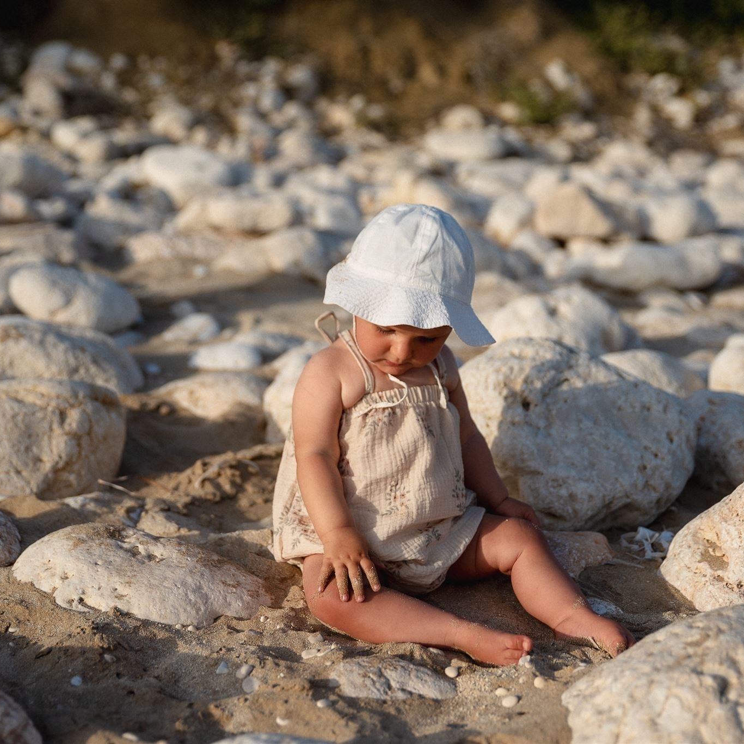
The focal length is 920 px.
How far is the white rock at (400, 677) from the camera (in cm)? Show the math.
Opposite edges: (328, 676), (455, 687)
Real size ≈ 31.0 cm
Apparent size = √((455 − 328)² + (687 − 676)²) = 127 px
Depth = focal length × real size / apparent size = 920 × 31.0 / 127 = 224.6 cm
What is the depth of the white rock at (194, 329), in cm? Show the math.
Opposite edges: (161, 334), (220, 330)
Real size ≈ 35.6 cm
Apparent size = √((220 − 161)² + (334 − 330)²) = 59 px
Depth = focal length × real size / apparent size = 920 × 35.6 / 59 = 555.1 cm
